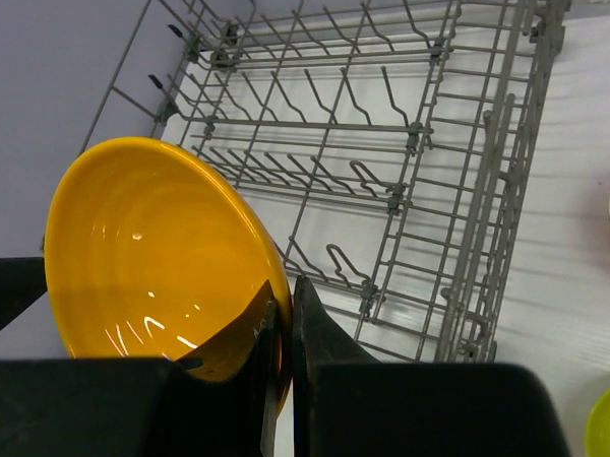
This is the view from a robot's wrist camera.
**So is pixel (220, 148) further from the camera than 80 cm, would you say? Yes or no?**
No

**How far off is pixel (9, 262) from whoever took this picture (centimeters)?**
18.2

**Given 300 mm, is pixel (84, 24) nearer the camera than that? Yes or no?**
No

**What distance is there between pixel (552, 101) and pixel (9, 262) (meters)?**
0.481

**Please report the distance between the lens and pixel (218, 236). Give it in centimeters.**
17.0

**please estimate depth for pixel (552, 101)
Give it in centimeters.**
41.6

